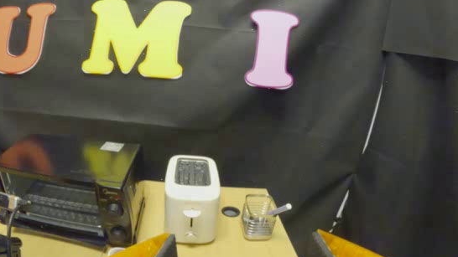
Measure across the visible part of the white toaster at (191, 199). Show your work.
Real size ≈ 11.3 cm
Opposite edges: (165, 199), (218, 199)
Apparent size = 218 - 165 = 53 px
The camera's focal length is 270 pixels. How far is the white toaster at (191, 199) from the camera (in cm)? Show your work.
Distance = focal length · real size / apparent size = 270 · 11.3 / 53 = 57.6 cm
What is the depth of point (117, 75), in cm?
83.7
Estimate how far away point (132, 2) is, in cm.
76.6
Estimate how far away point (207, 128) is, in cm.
91.7
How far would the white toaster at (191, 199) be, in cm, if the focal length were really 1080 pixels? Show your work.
Distance = focal length · real size / apparent size = 1080 · 11.3 / 53 = 230.3 cm
